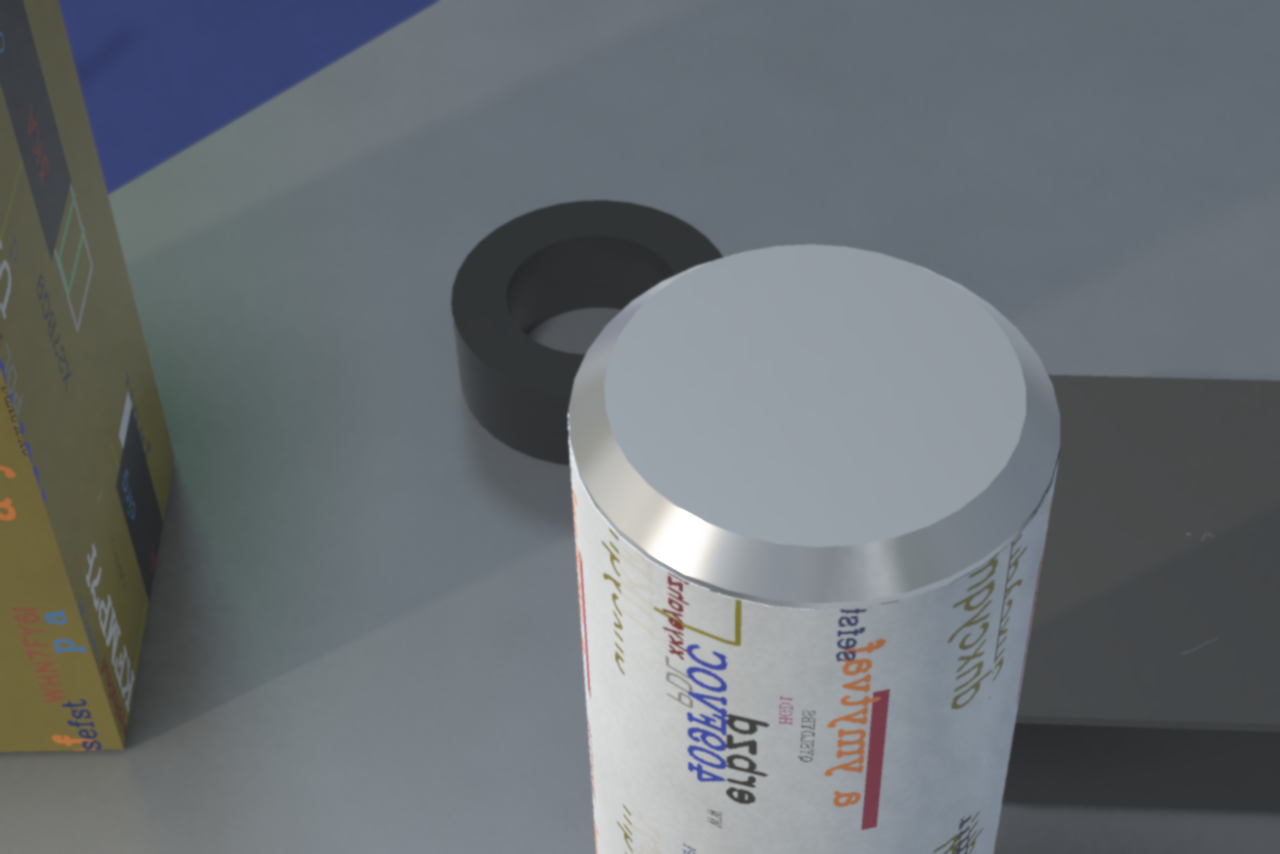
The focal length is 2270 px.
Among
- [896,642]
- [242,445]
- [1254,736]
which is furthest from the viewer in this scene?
[242,445]

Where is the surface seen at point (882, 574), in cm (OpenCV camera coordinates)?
(2.4, 1.5, 22.8)

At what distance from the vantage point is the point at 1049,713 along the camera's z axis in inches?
13.73

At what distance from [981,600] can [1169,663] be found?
129mm

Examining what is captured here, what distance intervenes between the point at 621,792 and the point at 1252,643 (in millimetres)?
130

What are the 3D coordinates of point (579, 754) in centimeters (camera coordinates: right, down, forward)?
(-1.0, 5.4, 37.3)

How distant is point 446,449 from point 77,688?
0.09 meters

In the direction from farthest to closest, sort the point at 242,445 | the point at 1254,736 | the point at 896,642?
the point at 242,445
the point at 1254,736
the point at 896,642

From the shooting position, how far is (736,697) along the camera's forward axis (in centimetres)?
24.2

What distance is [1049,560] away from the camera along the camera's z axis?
369mm

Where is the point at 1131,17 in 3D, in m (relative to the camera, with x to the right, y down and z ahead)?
(0.109, -0.091, 0.506)

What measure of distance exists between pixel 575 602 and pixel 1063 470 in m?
0.09

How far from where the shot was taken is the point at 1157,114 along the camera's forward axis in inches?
18.99

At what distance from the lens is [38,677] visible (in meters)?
0.36

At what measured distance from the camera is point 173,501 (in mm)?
413

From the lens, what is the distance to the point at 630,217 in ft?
1.43

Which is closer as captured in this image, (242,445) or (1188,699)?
(1188,699)

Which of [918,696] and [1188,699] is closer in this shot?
[918,696]

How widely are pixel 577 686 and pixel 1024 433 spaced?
159mm

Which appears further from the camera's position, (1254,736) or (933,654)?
(1254,736)

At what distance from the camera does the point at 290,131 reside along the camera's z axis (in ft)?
1.59

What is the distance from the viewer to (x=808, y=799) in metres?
0.25

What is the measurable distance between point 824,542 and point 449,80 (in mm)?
288
